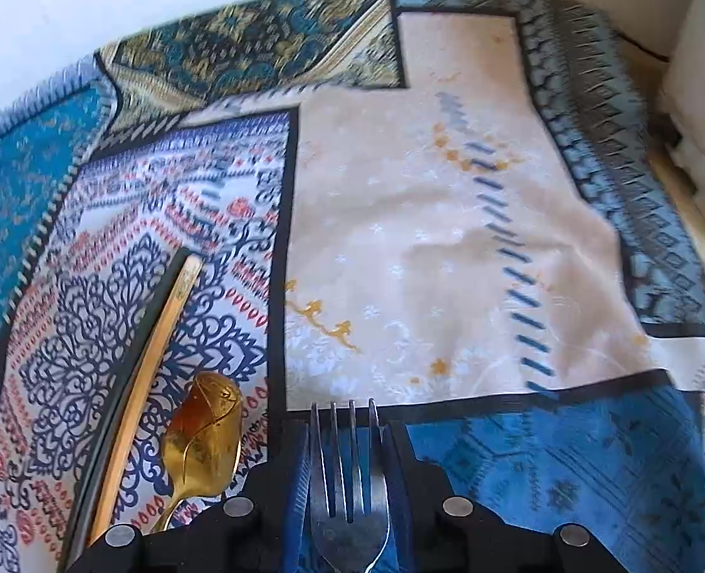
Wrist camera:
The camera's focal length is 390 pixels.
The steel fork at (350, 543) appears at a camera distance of 11 centimetres.
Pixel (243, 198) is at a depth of 20 centimetres.
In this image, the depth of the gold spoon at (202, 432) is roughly 12 centimetres.
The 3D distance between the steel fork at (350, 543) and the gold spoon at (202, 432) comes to 6 centimetres.
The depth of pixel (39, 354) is 16 centimetres.
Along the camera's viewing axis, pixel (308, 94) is 24 centimetres out.
